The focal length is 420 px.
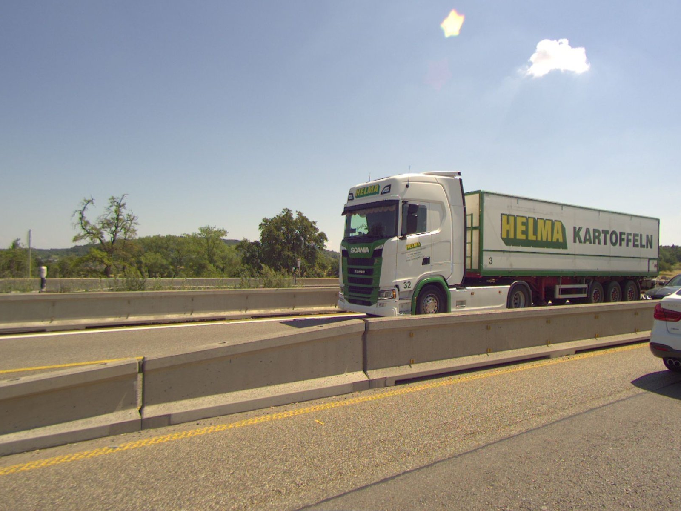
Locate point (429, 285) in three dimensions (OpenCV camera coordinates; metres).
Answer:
(2.30, 0.75, 10.83)

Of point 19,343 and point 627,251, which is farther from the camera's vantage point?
point 627,251

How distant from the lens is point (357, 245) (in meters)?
12.2

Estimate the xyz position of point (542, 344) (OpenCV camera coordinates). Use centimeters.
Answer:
(335, 142, 694)

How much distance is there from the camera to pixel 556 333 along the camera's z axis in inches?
283

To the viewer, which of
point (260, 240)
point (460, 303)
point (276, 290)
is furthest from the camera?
point (260, 240)

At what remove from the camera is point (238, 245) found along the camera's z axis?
65.2 meters

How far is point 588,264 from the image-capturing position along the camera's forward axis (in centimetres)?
1501

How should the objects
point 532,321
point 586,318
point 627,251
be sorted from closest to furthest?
point 532,321 < point 586,318 < point 627,251

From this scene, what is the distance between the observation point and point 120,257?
45.4m

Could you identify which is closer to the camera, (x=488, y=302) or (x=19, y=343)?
(x=19, y=343)

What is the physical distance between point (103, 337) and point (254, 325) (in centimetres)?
337

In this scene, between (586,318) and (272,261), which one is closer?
(586,318)

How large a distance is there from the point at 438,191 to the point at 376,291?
10.0 feet

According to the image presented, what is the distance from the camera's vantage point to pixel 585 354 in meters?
7.04

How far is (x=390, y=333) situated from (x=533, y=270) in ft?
31.7

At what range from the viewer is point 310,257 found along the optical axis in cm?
6175

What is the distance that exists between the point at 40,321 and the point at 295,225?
54.7 meters

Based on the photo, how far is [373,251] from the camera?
450 inches

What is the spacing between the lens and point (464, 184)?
11616 millimetres

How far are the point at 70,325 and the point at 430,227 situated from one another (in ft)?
28.5

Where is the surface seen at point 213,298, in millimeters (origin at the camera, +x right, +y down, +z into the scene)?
(-3406, 1107, 11247)

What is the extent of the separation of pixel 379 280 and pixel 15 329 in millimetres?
8339
